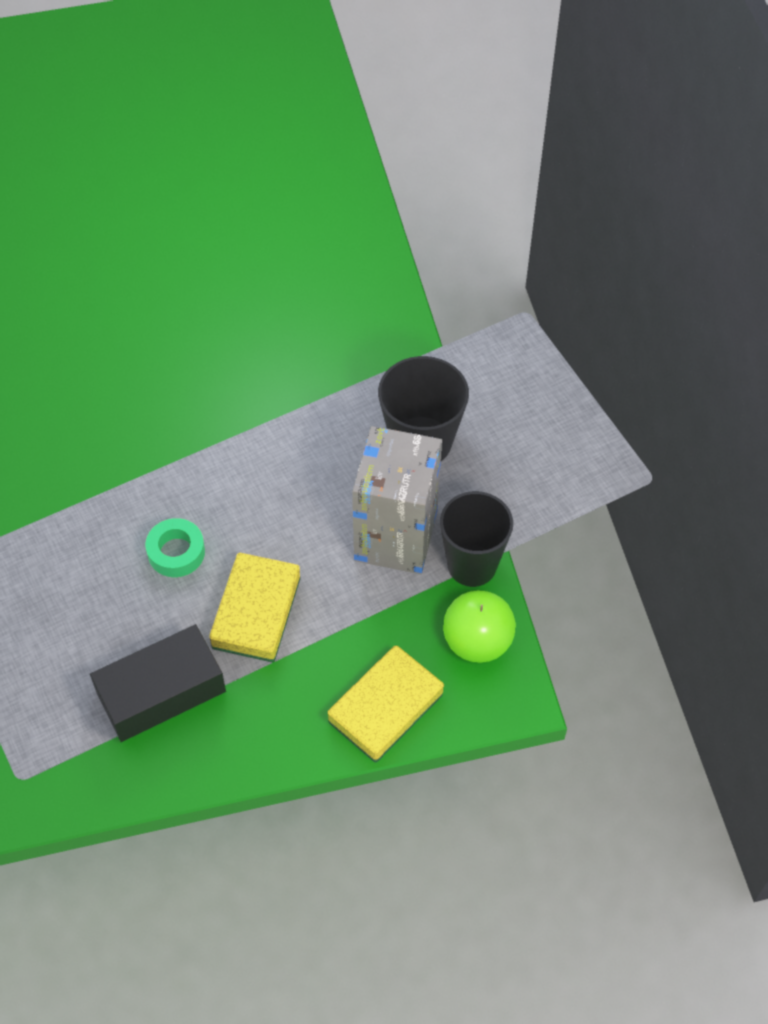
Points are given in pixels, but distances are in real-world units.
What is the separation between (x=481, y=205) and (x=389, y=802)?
114.0 centimetres

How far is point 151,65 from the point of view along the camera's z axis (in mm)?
1881

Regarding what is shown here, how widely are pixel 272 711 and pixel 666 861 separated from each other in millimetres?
894

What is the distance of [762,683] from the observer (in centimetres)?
187.7

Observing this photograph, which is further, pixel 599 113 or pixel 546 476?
pixel 599 113

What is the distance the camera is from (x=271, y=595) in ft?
4.795

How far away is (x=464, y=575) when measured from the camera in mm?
1473

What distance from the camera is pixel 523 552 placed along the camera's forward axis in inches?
93.31

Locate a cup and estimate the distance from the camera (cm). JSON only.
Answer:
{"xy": [475, 532], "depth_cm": 150.1}

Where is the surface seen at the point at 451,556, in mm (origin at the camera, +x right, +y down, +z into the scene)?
(64, 42, 1452)

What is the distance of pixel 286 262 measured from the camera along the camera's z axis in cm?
171.4

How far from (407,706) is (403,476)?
211mm

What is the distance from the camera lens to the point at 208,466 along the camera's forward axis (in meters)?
1.569

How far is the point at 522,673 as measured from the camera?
1447 millimetres

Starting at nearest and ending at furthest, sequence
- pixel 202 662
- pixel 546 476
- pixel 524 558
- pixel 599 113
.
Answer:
pixel 202 662 → pixel 546 476 → pixel 599 113 → pixel 524 558

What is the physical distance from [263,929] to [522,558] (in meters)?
0.687

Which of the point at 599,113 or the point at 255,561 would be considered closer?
the point at 255,561

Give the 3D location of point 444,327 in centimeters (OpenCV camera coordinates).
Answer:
(10.3, -31.3, 260.3)
